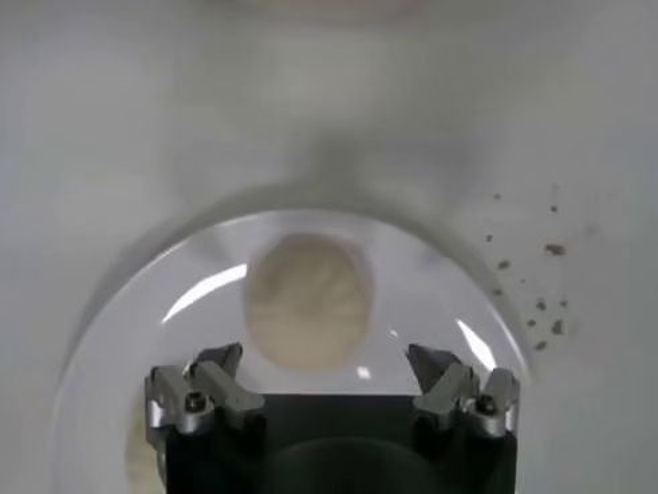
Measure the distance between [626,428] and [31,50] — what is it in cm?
50.7

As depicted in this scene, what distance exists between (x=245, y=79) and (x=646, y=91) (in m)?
0.304

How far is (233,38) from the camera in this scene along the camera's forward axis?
0.317 m

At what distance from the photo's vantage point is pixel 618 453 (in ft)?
1.092

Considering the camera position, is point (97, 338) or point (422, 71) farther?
point (422, 71)

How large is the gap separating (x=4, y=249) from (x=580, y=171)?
0.417m

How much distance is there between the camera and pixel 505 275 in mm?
331

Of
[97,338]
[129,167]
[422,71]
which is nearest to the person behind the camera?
[97,338]

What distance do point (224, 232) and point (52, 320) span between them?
0.133 m

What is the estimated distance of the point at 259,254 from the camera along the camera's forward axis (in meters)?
0.292

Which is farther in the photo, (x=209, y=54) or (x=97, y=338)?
(x=209, y=54)

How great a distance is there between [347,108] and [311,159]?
0.046 metres

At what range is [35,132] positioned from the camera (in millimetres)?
296

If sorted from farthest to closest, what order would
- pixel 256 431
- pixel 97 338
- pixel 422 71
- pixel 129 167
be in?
pixel 422 71
pixel 129 167
pixel 97 338
pixel 256 431

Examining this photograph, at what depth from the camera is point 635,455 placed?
1.096 ft

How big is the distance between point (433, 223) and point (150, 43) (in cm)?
24.0

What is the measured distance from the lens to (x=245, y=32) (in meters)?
0.318

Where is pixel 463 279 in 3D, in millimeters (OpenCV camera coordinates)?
(89, 22, 301)

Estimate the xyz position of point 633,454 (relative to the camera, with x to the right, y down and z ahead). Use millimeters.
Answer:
(222, 152, 334)

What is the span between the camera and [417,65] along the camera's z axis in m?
0.333

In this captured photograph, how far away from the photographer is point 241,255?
29.0cm

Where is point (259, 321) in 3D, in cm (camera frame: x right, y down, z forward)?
(-4.7, 5.0, 29.7)

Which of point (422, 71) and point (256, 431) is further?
point (422, 71)
